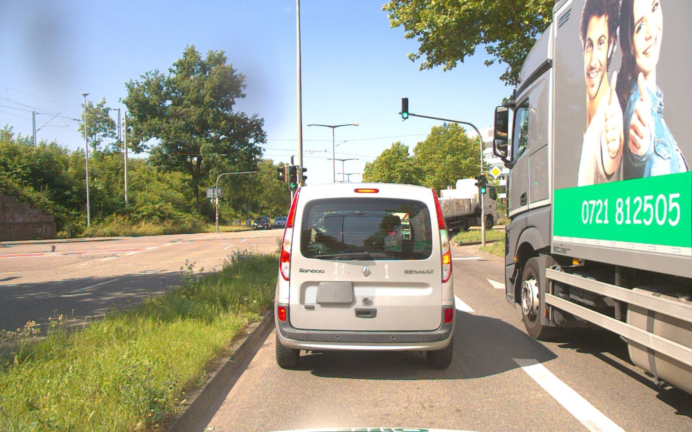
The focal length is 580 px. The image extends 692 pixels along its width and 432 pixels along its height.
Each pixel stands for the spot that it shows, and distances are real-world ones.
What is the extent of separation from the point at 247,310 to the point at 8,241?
3886 cm

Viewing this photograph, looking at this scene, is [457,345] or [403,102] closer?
[457,345]

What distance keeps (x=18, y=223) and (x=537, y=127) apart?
137 feet

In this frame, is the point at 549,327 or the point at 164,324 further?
the point at 549,327

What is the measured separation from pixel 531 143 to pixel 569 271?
187 cm

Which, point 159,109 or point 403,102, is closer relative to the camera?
point 403,102

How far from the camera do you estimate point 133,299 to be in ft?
35.9

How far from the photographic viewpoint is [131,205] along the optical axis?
5098 cm

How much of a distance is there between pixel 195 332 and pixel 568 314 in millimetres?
3969

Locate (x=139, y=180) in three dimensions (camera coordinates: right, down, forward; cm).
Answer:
(-2448, -349, 6717)

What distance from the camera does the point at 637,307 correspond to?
4.80 m

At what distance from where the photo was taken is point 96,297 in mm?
11594

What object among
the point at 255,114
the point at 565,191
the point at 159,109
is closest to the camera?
the point at 565,191

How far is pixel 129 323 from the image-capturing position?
6722 mm

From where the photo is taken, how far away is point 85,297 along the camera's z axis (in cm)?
1163

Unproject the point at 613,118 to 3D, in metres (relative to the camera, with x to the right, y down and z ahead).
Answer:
(2.26, -0.77, 5.04)

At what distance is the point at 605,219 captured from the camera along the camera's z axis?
516 cm

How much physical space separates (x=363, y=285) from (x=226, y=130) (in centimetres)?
6643

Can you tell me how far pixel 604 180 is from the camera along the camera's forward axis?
5194 millimetres

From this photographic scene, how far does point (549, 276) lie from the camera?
670 centimetres

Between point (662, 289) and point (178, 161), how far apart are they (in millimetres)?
72026

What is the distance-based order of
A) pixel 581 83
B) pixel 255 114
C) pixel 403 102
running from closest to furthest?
pixel 581 83 < pixel 403 102 < pixel 255 114

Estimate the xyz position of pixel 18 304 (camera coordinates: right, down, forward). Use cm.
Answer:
(-638, 168, 1115)
